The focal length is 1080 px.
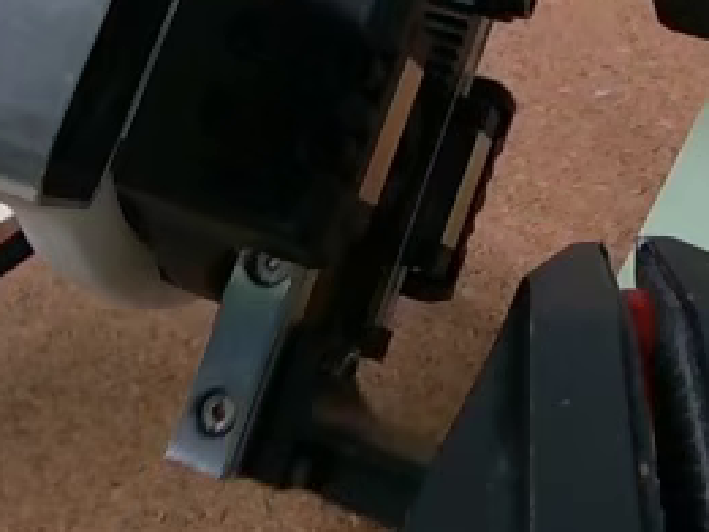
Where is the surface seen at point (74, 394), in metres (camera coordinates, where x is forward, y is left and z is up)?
(0.261, 0.063, -0.029)

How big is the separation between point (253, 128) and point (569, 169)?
161mm

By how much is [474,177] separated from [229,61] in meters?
0.06

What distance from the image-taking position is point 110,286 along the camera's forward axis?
0.511 feet

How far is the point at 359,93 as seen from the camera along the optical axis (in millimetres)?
118

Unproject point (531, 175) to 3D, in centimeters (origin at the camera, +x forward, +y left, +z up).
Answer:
(26.9, -4.5, 2.3)

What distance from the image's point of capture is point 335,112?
11.9cm

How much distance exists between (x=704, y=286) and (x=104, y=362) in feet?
0.67

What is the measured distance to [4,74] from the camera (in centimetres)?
8.9

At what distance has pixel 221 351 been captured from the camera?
140 millimetres

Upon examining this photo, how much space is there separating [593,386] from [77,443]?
0.20 m

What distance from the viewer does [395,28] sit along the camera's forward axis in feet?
0.38

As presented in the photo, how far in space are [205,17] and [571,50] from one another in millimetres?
205

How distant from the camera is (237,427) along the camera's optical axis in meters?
0.14

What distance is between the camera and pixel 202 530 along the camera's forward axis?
222mm

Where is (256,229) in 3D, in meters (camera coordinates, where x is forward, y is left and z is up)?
(0.122, 0.011, 0.004)

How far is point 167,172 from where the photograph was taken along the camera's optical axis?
0.12m

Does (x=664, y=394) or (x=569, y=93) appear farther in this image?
(x=569, y=93)
